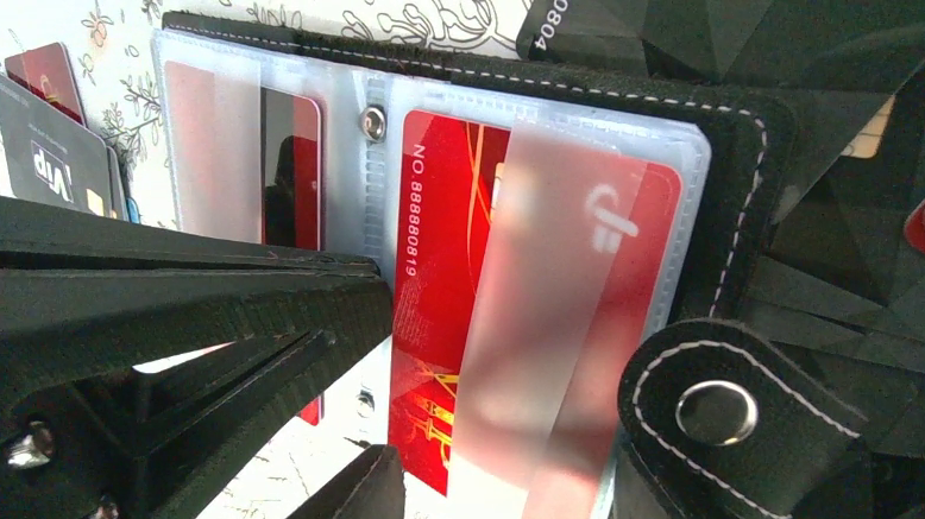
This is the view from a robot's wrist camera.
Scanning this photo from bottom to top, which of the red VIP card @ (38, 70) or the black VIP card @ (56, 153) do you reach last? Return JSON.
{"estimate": "the red VIP card"}
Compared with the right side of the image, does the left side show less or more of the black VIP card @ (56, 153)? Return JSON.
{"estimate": "more"}
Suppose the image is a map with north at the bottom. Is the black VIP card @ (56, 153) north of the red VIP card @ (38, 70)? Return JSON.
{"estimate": "yes"}
